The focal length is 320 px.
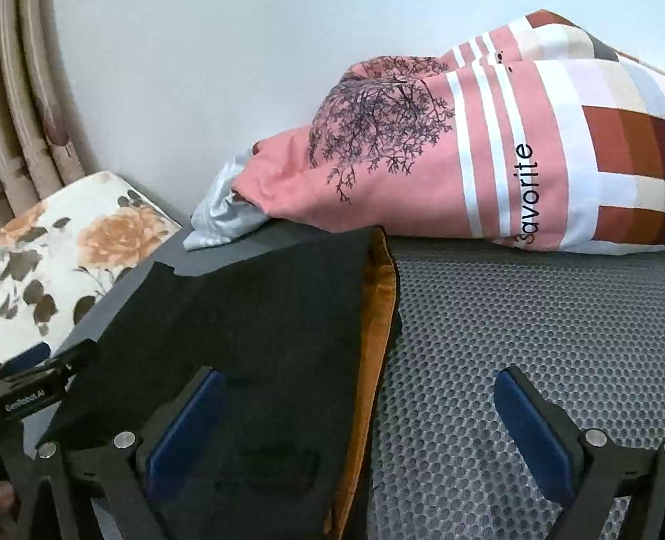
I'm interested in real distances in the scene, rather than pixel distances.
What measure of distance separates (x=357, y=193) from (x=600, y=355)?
207 millimetres

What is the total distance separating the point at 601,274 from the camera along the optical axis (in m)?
0.17

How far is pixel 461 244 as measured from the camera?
0.25 metres

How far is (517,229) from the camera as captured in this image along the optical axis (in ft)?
0.65

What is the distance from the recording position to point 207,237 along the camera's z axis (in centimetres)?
41.5

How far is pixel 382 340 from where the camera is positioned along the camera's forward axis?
0.18 m

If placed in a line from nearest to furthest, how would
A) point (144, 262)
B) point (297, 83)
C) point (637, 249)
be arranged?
point (637, 249) → point (297, 83) → point (144, 262)

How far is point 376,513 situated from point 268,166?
13.22 inches

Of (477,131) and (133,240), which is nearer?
(477,131)

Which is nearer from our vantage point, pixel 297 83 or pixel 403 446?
pixel 403 446

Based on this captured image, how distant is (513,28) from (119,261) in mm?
635

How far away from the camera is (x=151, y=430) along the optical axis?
7.3 centimetres

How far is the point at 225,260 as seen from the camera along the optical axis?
0.36 meters

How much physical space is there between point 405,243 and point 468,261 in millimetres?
62

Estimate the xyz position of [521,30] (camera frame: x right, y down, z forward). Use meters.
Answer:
(0.180, -0.241, 0.212)

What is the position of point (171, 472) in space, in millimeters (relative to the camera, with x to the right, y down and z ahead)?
(-46, 55, 68)

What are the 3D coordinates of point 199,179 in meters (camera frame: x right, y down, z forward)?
(-0.259, -0.173, 0.568)

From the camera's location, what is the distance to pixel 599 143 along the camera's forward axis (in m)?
0.14

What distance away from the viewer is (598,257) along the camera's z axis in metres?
0.18

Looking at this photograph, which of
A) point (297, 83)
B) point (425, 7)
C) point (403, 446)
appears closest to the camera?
point (403, 446)

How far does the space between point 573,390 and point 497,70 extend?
0.23 meters

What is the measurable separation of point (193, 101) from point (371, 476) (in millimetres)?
577
